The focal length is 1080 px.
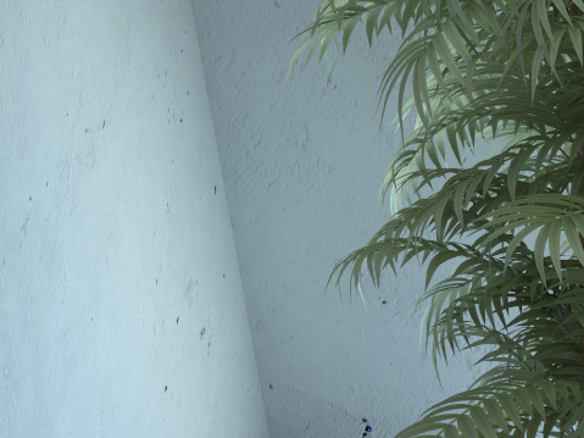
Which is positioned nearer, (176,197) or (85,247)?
(85,247)

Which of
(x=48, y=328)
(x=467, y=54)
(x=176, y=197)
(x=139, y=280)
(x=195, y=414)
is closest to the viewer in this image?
(x=467, y=54)

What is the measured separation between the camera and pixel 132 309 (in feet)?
7.81

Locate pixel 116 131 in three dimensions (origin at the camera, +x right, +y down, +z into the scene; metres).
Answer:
(-0.37, -0.18, 2.24)

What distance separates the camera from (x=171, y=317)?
2592 mm

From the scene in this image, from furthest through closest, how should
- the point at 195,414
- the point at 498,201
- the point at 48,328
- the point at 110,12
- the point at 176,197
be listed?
the point at 195,414, the point at 176,197, the point at 110,12, the point at 48,328, the point at 498,201

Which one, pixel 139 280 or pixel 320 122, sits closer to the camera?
pixel 139 280

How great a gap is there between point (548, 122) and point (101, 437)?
4.04ft

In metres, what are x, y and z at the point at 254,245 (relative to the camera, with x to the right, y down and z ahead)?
(-0.10, 0.07, 2.95)

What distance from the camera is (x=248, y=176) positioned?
282 cm

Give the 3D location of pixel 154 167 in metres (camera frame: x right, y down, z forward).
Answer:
(-0.31, -0.12, 2.43)

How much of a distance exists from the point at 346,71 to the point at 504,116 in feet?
3.44

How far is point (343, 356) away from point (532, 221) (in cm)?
199

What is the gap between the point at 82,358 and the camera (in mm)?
2175

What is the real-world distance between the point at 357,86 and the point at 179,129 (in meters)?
0.43

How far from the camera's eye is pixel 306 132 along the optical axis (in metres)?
2.68

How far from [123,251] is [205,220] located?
1.51 ft

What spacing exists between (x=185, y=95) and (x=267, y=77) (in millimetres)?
206

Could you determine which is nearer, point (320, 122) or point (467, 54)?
point (467, 54)

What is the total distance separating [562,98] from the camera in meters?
1.47

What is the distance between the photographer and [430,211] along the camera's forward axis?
145cm

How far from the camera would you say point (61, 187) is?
2040mm

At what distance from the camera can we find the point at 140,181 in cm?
237
